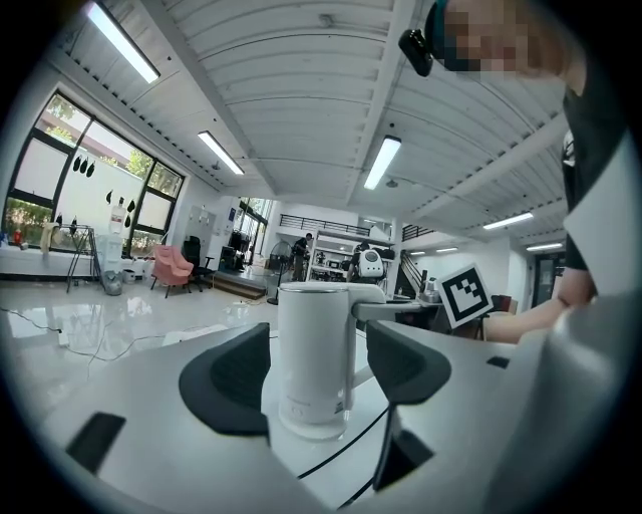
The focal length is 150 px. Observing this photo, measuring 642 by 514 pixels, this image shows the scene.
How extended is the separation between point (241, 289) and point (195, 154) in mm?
3256

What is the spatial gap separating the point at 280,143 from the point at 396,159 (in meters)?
1.867

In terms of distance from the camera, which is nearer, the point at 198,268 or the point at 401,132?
the point at 401,132

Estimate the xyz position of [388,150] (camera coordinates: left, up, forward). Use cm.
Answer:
(-80.5, 118.3, 145.9)

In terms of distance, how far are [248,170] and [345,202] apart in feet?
7.984

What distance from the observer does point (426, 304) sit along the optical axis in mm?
170

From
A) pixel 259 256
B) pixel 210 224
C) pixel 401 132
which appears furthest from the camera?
pixel 259 256

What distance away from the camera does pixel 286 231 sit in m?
5.351

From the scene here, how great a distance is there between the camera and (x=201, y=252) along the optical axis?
10.608 feet

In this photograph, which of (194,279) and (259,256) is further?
(259,256)

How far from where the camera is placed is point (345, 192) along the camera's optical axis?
3.426m

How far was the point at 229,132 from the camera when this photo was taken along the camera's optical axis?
65.42 inches

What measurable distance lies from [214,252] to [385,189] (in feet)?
15.177

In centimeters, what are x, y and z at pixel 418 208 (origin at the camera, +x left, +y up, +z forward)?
(-252.5, 111.8, 334.2)

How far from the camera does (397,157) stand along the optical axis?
1934 millimetres

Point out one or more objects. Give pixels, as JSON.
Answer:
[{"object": "cord", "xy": [346, 445]}]

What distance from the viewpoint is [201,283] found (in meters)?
3.127

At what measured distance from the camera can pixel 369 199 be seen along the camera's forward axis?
3.552 m
